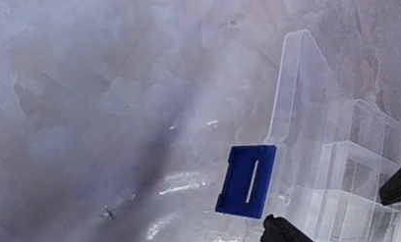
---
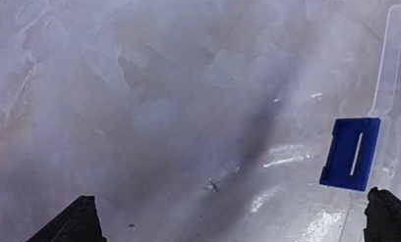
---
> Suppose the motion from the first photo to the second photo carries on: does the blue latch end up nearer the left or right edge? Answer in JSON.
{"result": "right"}
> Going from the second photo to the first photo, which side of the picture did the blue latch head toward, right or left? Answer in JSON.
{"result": "left"}
